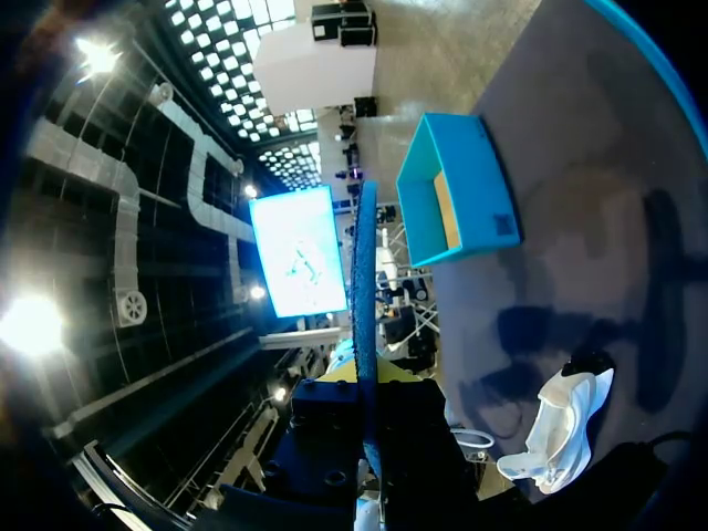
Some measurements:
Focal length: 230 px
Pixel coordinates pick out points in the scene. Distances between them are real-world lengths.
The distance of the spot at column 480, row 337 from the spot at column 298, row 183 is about 26.0 ft.
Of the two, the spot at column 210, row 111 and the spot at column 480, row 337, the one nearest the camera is the spot at column 480, row 337.
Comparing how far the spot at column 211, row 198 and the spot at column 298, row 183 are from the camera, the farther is the spot at column 298, row 183.
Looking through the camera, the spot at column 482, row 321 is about 1.9 ft away.
